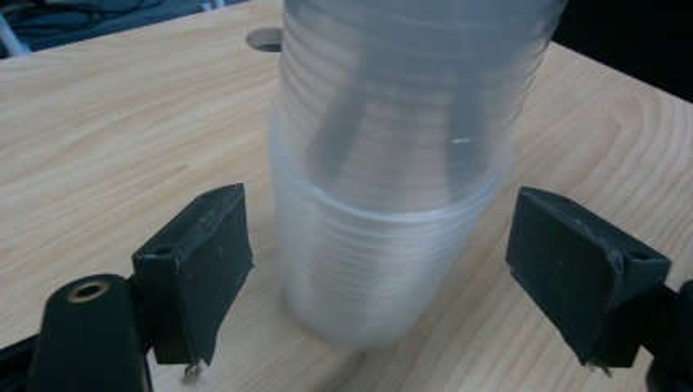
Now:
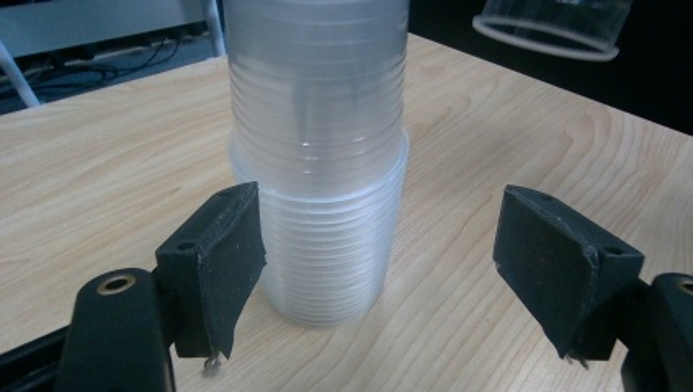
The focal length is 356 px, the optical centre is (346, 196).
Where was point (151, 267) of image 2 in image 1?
hidden
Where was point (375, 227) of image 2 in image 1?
[439, 249]
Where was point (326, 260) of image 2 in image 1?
[377, 285]
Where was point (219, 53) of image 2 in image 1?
[217, 1]
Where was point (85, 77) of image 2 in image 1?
[70, 18]
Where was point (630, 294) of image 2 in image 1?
on the gripper
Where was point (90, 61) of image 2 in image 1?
[75, 1]
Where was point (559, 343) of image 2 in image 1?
on the gripper
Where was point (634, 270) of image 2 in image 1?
on the gripper
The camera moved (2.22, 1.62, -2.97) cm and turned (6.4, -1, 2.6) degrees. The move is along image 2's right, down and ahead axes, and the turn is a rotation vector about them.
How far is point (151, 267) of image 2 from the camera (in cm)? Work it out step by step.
Match in image 1: hidden, so can't triangulate
Estimated depth ≈ 20.2 cm
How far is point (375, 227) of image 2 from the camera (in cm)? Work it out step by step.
Match in image 1: (439, 249)
Lens distortion: small
Corrected for the turn = (439, 249) rotated by (-6.4, 1, -2.6) degrees = (451, 286)
Shift in x = 451 - 375 = 76 px
Pixels from centre = 451 - 346 = 105 px
Depth = (focal length · move right - pixels from centre · move ahead) / shift = (356 · 2.22 - 105 · (-2.97)) / 76 = (790.32 - (-311.85)) / 76 = 1102.17 / 76 = 14.5 cm
